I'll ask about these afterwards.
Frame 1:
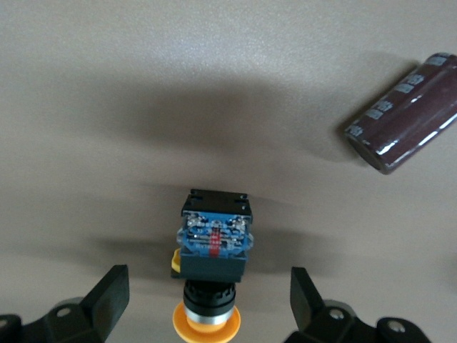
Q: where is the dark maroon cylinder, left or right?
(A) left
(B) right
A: B
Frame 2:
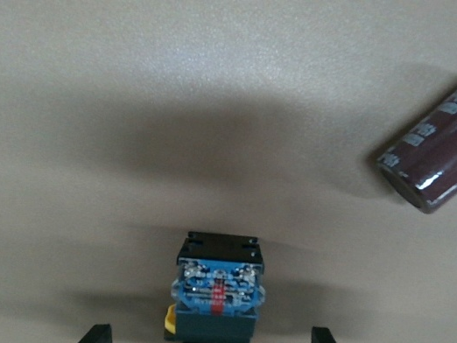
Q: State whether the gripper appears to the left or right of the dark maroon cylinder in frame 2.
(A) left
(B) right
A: A
